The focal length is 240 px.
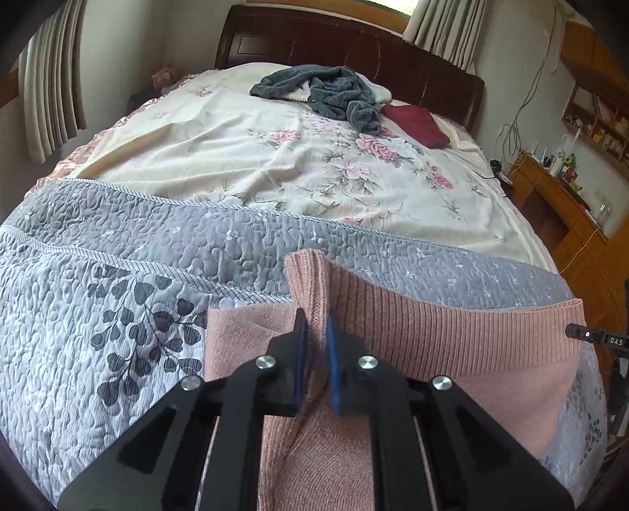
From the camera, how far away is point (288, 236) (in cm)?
35.5

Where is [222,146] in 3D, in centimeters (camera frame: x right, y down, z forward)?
(-22.3, -26.7, 50.2)

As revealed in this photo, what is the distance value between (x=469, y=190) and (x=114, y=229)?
1000mm

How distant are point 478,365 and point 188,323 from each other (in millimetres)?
290

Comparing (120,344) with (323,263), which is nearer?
(323,263)

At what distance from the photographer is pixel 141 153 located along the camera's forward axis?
41.6cm

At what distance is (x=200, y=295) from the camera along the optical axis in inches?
10.23

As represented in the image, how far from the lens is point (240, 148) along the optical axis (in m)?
0.510

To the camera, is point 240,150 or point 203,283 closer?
point 203,283

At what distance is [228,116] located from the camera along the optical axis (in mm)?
612

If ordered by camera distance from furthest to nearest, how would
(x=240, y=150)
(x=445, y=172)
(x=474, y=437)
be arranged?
1. (x=445, y=172)
2. (x=240, y=150)
3. (x=474, y=437)

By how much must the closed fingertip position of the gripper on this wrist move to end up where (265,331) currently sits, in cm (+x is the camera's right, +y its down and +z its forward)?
(-5.6, 4.7, 12.6)

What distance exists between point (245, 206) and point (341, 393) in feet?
1.200

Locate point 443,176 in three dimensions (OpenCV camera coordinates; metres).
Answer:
(0.440, -0.284, 0.719)

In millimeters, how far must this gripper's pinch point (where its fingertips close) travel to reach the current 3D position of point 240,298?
183

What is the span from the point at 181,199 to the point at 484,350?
462 mm

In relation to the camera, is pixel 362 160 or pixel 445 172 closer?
pixel 362 160

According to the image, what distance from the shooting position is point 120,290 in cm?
21.7

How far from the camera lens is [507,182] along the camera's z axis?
4.458 feet

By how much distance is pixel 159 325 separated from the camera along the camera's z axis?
0.705ft

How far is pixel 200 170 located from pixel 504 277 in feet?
2.284

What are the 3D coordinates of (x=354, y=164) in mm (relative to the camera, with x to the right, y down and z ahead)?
(105, -253, 612)

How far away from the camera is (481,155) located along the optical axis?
1015 mm

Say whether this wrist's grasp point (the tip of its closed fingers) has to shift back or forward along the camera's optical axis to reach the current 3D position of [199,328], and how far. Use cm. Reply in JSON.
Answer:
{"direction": "forward", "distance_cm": 11.2}

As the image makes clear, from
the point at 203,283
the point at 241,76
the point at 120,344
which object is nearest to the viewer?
the point at 120,344

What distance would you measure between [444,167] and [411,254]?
56.7 centimetres

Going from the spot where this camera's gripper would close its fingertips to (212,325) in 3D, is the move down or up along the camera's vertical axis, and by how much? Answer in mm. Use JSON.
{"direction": "down", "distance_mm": 36}
